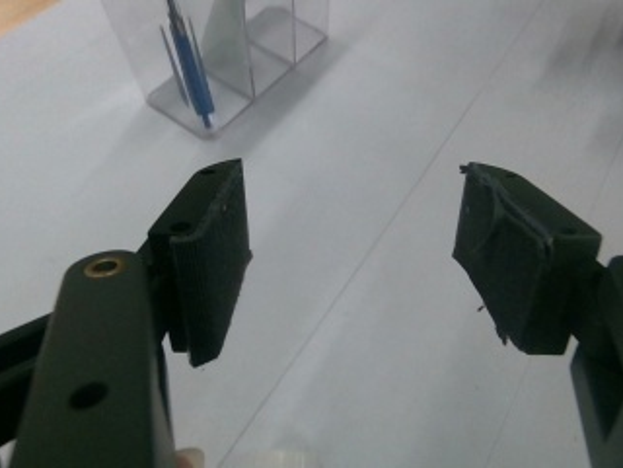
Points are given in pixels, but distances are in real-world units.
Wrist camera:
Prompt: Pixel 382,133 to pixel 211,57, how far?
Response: about 108 millimeters

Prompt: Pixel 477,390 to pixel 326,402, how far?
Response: about 69 millimeters

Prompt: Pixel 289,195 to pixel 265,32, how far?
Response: about 97 millimeters

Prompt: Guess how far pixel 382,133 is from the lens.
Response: about 261 millimeters

